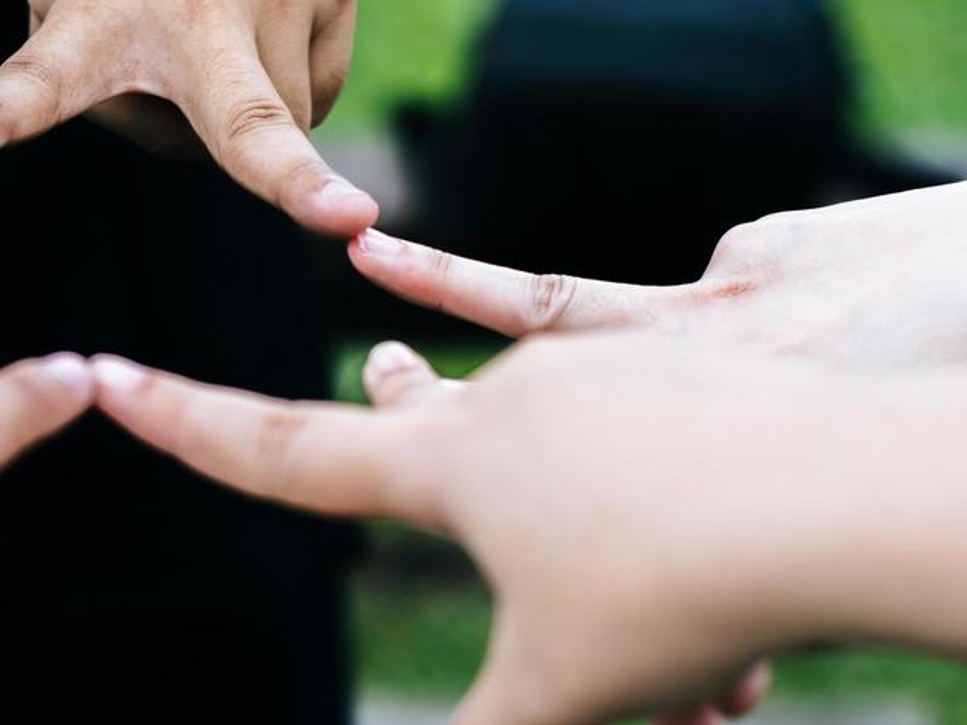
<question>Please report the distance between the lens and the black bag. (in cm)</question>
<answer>165.0</answer>
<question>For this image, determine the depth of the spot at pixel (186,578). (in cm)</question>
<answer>96.3</answer>
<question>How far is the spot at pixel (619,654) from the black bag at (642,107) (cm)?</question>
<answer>100.6</answer>
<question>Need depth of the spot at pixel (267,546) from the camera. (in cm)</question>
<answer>97.5</answer>
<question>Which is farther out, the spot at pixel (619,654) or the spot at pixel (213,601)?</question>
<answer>spot at pixel (213,601)</answer>
